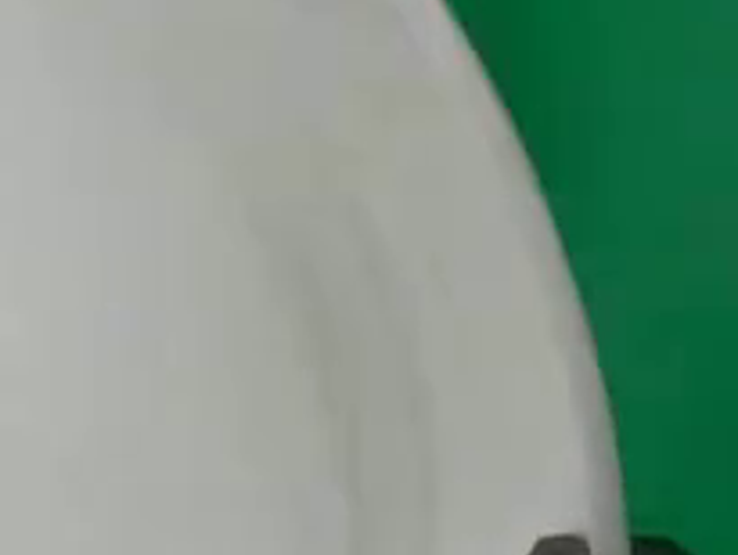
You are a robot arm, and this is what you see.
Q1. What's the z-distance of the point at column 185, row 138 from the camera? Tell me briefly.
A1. Around 5.7 inches.

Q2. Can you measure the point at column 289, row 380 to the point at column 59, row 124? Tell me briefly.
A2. Around 1.6 inches, point to point.

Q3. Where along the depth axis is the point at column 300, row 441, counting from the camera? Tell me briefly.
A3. It's roughly 5.8 inches from the lens.

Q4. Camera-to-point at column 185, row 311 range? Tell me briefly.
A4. It's 6.0 inches away.

